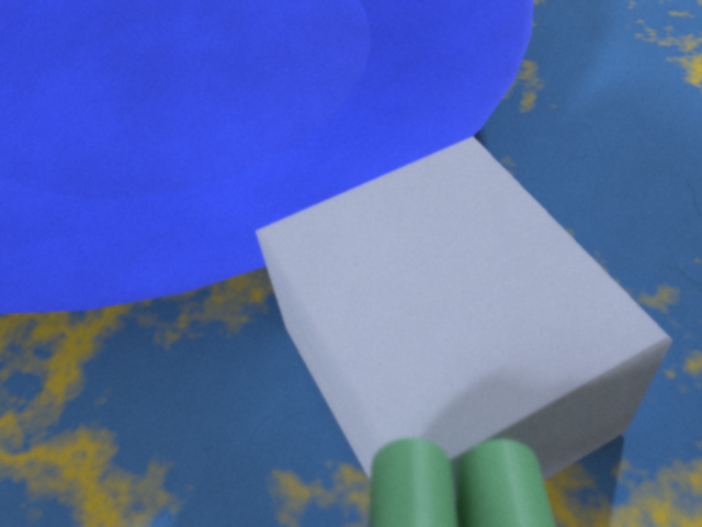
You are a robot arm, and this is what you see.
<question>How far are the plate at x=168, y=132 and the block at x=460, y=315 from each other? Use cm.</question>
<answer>12.9 centimetres</answer>
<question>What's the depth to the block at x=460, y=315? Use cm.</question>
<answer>12.2 centimetres</answer>
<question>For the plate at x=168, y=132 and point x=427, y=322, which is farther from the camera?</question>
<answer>the plate at x=168, y=132</answer>
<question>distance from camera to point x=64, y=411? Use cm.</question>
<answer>16.1 centimetres</answer>
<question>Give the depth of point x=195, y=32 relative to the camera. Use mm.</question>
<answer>247 millimetres</answer>
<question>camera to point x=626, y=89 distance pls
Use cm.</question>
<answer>21.2 centimetres</answer>
